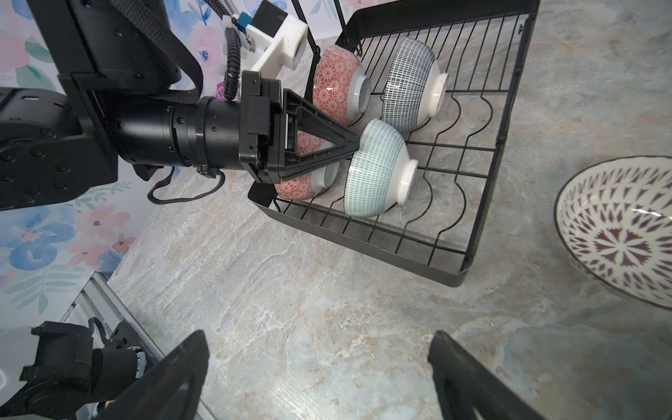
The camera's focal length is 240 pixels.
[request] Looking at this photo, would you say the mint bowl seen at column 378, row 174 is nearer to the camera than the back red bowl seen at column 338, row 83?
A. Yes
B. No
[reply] A. Yes
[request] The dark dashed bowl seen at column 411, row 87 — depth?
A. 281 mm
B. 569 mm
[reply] A. 281 mm
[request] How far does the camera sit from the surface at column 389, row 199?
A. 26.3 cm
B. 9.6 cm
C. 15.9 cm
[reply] A. 26.3 cm
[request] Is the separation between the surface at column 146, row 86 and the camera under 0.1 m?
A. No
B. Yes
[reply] A. No
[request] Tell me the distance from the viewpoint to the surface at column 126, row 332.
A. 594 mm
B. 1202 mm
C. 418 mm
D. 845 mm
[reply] C. 418 mm
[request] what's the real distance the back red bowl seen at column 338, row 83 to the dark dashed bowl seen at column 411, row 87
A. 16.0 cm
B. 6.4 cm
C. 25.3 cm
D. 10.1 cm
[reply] D. 10.1 cm
